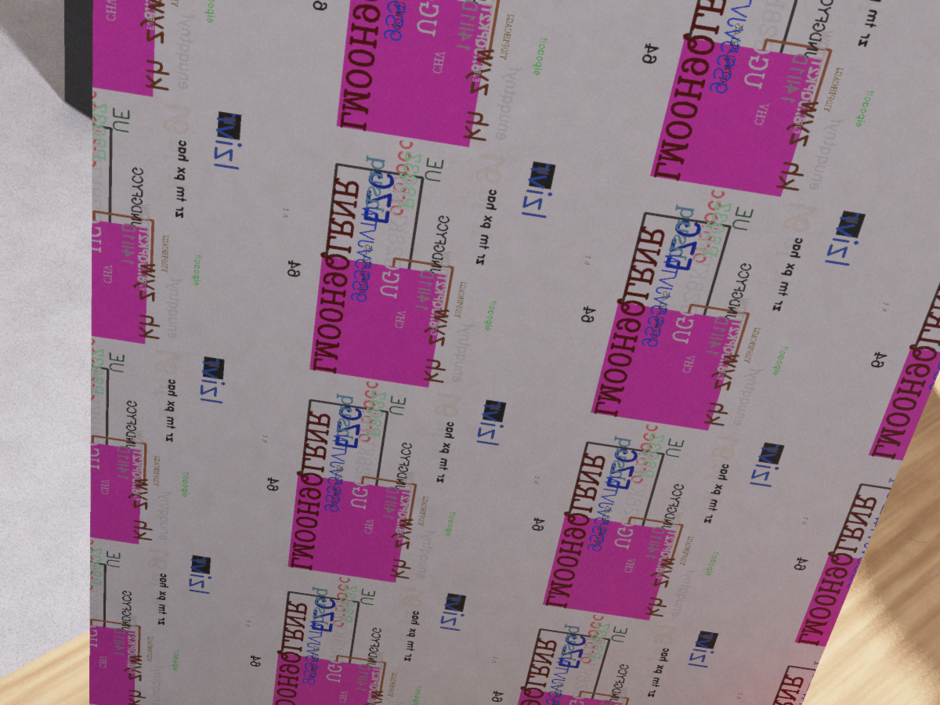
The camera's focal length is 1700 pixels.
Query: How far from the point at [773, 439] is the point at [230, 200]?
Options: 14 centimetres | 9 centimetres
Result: 14 centimetres
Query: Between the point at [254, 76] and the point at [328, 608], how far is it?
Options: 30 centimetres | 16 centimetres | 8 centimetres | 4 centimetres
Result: 16 centimetres
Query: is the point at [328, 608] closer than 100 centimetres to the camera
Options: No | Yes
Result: Yes
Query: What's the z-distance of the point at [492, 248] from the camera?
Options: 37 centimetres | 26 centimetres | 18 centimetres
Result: 37 centimetres
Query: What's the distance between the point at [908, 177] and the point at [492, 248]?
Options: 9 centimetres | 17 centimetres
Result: 9 centimetres
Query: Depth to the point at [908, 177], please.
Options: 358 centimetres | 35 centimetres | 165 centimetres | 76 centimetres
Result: 35 centimetres
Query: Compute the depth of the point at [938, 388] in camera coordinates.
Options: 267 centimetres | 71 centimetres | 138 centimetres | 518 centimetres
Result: 71 centimetres
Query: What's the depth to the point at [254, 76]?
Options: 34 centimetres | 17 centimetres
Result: 34 centimetres
